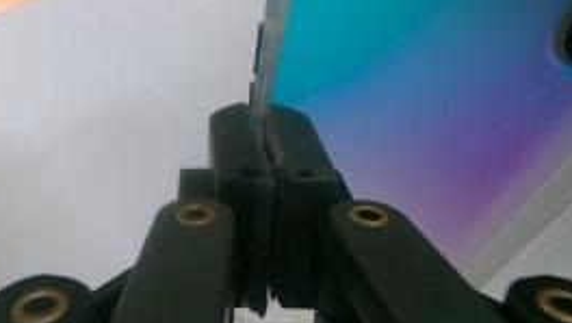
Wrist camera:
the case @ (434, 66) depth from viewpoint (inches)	5
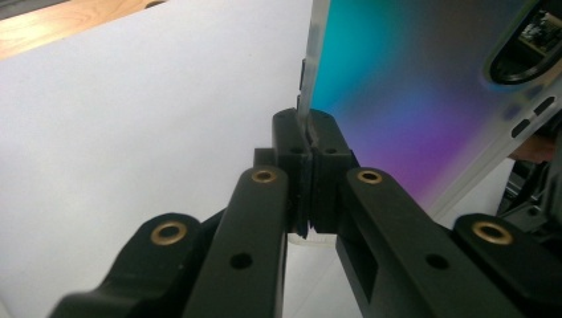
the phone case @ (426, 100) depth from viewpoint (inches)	5
